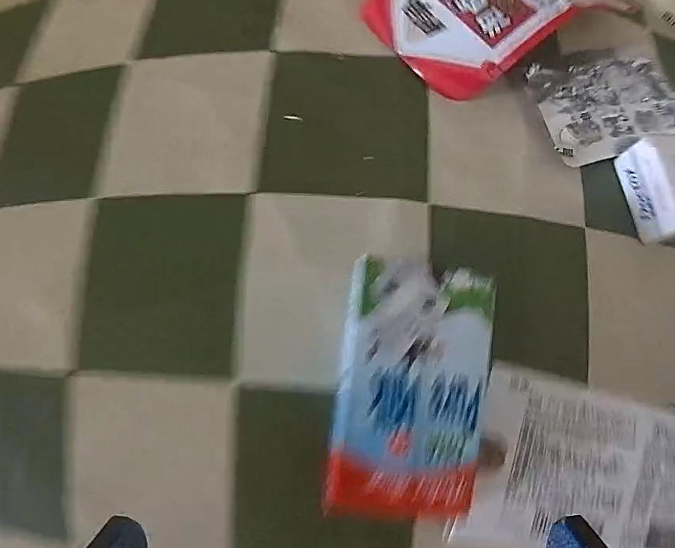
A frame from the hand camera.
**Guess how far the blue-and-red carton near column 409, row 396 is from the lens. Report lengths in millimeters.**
Approx. 162mm.

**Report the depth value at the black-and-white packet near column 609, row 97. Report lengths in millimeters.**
Approx. 223mm.

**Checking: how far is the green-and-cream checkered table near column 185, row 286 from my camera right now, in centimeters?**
Approx. 19.3cm.

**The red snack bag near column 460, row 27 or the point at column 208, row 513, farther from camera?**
The red snack bag near column 460, row 27.

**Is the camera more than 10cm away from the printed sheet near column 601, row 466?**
Yep.

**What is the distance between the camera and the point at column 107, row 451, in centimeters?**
Approx. 17.6cm.

